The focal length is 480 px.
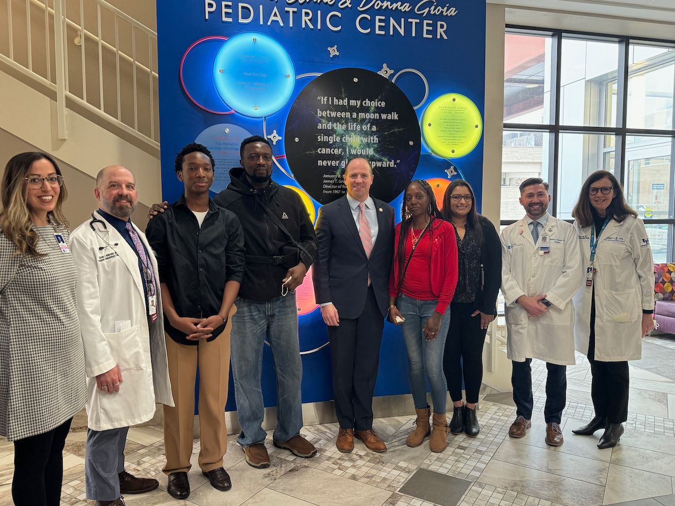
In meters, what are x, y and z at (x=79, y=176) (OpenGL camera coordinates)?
(-1.92, 0.57, -3.58)

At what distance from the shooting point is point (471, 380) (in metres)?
3.13

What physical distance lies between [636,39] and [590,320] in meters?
5.03

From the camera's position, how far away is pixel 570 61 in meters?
6.17

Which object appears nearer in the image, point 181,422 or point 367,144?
point 181,422

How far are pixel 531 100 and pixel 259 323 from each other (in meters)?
5.07

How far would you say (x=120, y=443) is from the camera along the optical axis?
2344 mm

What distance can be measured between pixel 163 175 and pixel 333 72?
1316 mm

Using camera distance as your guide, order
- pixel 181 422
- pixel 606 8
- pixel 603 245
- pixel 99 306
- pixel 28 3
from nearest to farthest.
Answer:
pixel 99 306, pixel 181 422, pixel 603 245, pixel 28 3, pixel 606 8

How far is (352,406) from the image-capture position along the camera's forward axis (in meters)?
3.02

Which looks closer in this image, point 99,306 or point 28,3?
point 99,306

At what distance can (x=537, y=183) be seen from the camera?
3.02 metres

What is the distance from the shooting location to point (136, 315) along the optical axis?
2092 mm

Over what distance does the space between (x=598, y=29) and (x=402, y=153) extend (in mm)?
4113

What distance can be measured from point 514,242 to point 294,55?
1902mm

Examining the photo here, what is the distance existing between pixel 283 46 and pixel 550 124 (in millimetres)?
4315

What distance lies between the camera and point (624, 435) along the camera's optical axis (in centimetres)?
321

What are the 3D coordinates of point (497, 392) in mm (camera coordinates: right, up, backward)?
(1318, -1157, -3965)

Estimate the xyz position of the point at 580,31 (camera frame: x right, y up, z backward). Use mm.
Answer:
(3002, 2729, -5918)

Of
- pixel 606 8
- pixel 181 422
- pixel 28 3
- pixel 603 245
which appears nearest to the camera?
pixel 181 422

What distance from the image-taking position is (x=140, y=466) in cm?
277

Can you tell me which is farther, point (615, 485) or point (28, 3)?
point (28, 3)

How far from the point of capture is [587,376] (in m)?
4.49
